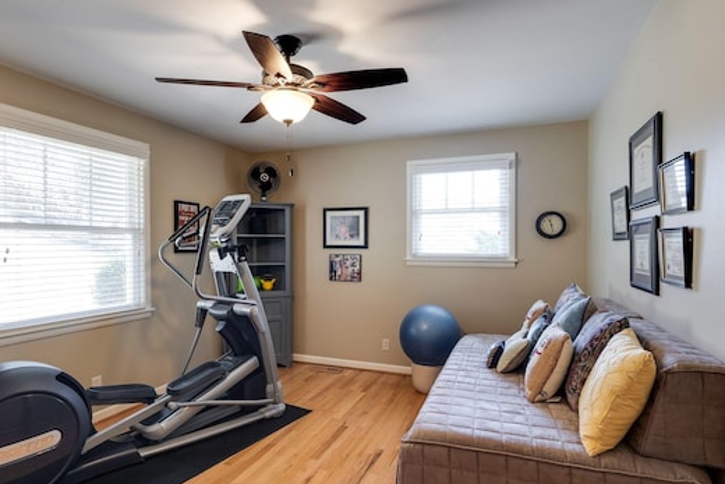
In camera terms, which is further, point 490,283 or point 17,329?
point 490,283

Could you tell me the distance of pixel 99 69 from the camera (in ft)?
8.59

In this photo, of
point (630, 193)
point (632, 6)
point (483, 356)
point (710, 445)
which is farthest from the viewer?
point (483, 356)

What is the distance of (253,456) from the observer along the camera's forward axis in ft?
8.36

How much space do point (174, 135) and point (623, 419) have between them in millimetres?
3948

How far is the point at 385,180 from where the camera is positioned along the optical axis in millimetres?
4387

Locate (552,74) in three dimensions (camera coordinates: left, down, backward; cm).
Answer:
(-126, -110, -283)

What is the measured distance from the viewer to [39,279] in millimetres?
2724

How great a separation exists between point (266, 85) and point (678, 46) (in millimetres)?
1851

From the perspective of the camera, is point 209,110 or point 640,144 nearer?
point 640,144

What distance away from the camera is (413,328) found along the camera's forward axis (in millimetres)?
3651

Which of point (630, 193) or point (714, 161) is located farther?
point (630, 193)

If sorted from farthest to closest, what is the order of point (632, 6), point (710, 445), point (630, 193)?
1. point (630, 193)
2. point (632, 6)
3. point (710, 445)

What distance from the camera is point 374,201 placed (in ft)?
14.5

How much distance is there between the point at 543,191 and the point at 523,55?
1639mm

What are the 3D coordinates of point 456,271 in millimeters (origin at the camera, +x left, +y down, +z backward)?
(-928, 299, -4112)

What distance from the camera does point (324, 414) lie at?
3208 mm

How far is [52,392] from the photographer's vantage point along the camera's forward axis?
200 centimetres

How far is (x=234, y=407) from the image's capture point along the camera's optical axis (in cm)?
315

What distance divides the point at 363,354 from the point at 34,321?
293 cm

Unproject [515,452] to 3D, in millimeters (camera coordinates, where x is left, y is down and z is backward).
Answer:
(-565, 785, -1513)

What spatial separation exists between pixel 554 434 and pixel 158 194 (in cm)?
348

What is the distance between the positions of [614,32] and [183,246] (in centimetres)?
358
